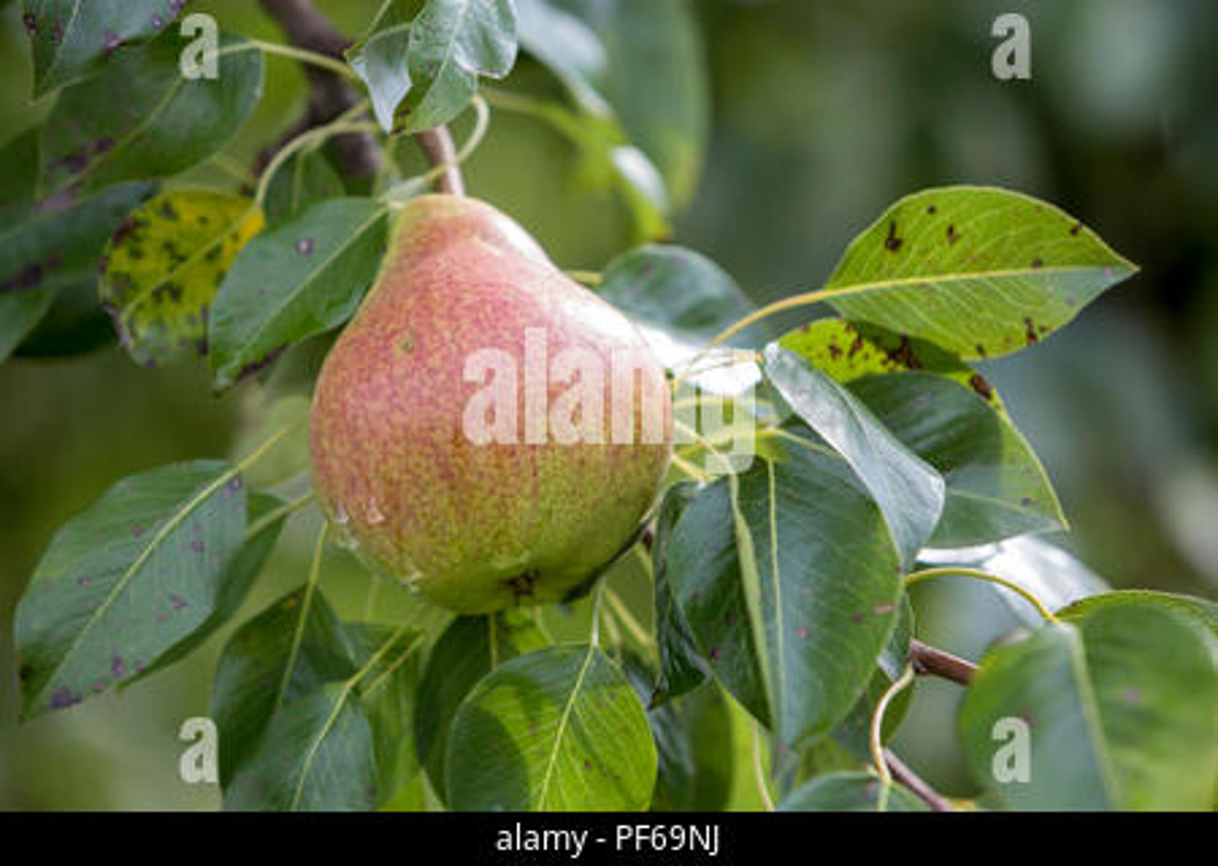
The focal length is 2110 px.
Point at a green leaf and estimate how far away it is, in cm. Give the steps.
Position in the image: (973, 269)
Endpoints: (829, 280), (1132, 266)
Span in the image = sqrt((1132 - 829)**2 + (280 - 266)**2) = 303 px
Physical span ~ 6.6 cm
Depth = focal length * physical span / span in the image = 2110 * 6.6 / 303 = 46.0 cm
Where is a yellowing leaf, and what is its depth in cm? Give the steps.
Position in the image: (174, 269)
Endpoints: (128, 350), (217, 193)
Span in the image = sqrt((217 - 128)**2 + (350 - 193)**2) = 180 px
Physical span ~ 4.4 cm
Depth = focal length * physical span / span in the image = 2110 * 4.4 / 180 = 51.6 cm
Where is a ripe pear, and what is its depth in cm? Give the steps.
Position in the image: (485, 418)
Endpoints: (437, 196), (529, 602)
Span in the image = sqrt((529 - 437)**2 + (602 - 196)**2) = 416 px
Physical span ~ 8.5 cm
Depth = focal length * physical span / span in the image = 2110 * 8.5 / 416 = 43.1 cm
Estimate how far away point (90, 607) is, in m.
0.452
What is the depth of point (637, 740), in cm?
43.4
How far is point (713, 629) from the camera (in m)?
0.407
